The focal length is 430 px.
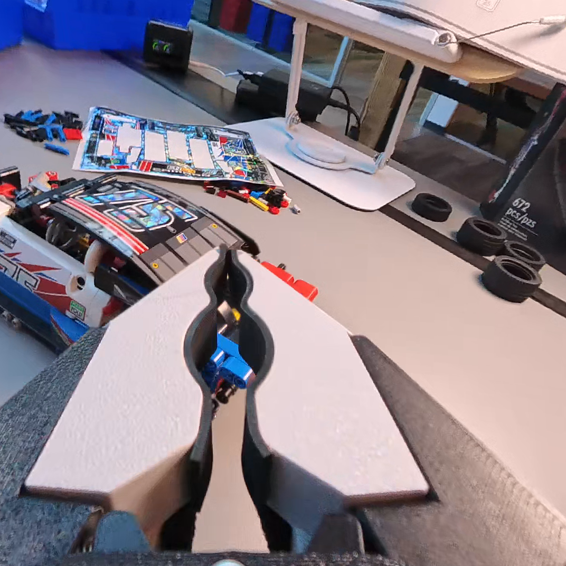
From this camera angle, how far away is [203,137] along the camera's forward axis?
50.6 cm

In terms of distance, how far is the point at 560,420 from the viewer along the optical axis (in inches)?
11.99

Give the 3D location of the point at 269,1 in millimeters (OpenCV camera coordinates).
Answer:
(-21, -306, 471)

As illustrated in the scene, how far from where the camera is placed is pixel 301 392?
81 millimetres

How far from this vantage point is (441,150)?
3413 mm

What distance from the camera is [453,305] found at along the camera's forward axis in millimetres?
378

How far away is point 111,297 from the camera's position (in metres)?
0.199

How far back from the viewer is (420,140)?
11.338ft

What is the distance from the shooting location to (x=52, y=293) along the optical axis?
207 millimetres

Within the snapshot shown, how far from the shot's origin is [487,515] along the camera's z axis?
0.212ft
